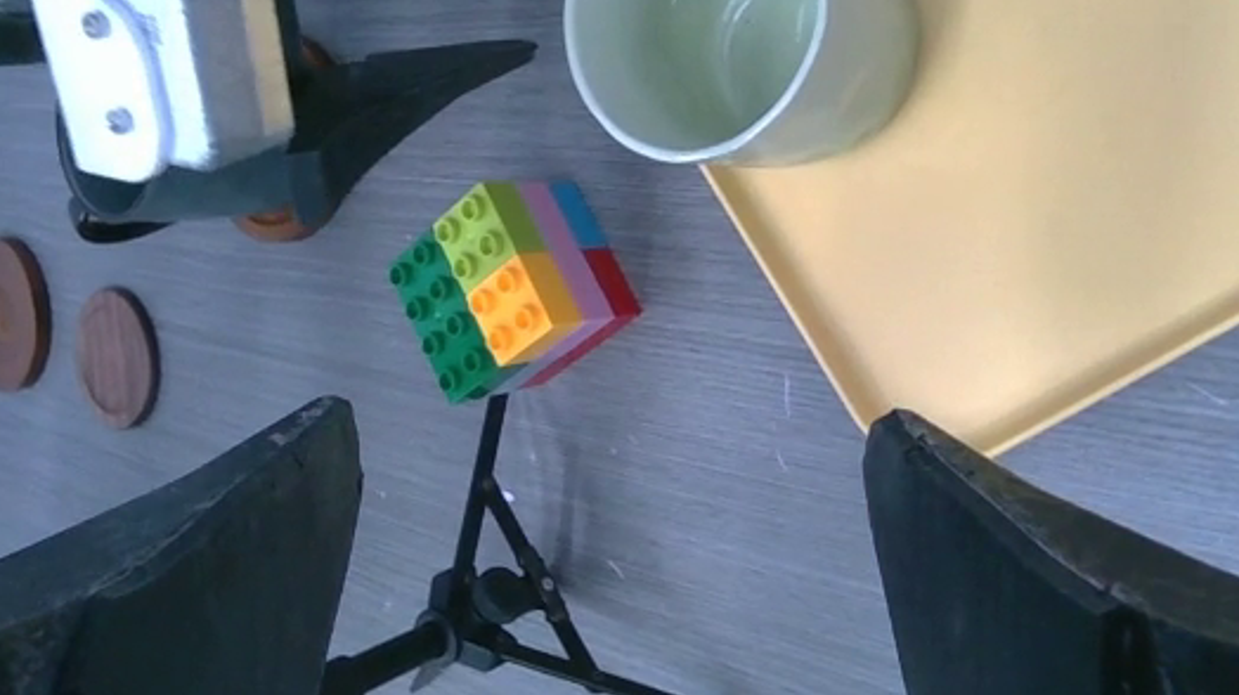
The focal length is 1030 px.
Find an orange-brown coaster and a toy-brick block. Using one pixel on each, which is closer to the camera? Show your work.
Orange-brown coaster: at (5, 301), depth ~ 71.4 cm
Toy-brick block: at (485, 230), depth ~ 38.6 cm
Comparison: 38.6 < 71.4
Closer: toy-brick block
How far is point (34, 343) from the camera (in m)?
0.696
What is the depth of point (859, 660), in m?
0.374
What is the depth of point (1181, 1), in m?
0.298
